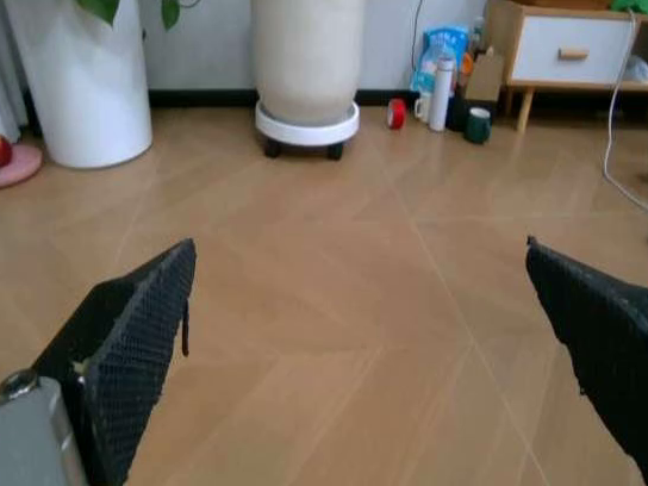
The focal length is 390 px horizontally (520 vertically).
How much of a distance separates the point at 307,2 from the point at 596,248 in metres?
0.99

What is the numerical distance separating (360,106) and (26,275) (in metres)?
1.41

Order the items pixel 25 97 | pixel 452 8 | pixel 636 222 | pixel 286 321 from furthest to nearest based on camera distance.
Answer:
pixel 452 8, pixel 25 97, pixel 636 222, pixel 286 321

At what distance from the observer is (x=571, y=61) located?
5.118 ft

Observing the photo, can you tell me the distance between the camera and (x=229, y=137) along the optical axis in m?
1.52

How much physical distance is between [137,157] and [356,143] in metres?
0.81

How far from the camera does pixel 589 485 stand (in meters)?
0.62

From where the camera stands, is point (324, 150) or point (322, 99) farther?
point (324, 150)

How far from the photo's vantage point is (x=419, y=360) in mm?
782

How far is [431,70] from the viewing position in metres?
1.67

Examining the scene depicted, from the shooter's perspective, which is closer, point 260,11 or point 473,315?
point 473,315

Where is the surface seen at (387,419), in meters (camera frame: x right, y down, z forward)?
(0.114, 0.235, 0.684)

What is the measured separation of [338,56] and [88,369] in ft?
4.22

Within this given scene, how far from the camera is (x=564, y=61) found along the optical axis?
1.56m

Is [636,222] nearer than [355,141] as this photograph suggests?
Yes

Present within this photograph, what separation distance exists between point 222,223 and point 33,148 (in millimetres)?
774

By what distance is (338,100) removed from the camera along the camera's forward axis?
132.3 centimetres

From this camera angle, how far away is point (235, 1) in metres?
1.62

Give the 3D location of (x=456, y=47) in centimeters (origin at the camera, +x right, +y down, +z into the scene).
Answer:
(57.5, -63.3, 166.9)

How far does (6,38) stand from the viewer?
4.524ft

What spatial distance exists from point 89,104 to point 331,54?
0.77 m

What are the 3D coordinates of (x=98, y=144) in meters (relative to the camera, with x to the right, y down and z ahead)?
(-0.738, -0.241, 1.257)

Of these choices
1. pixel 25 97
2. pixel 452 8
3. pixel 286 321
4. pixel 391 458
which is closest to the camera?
pixel 391 458
